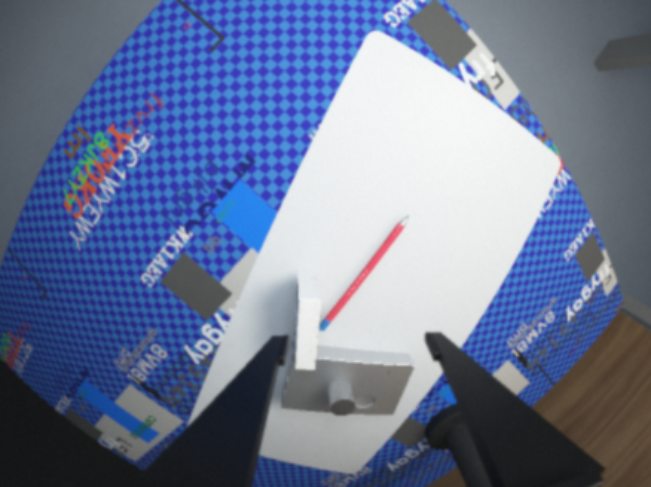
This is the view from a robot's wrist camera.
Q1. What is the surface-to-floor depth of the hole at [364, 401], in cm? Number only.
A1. 0.4

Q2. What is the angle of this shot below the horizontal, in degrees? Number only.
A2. 71

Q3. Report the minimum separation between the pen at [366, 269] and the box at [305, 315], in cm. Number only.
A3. 0.5

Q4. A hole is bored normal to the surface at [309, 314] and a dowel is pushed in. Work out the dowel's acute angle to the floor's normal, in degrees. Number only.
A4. 0

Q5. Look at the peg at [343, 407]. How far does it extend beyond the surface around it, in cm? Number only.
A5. 3.1

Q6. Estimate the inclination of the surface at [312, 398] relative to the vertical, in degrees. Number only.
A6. 90

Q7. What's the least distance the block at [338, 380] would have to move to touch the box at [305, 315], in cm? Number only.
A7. 0.5

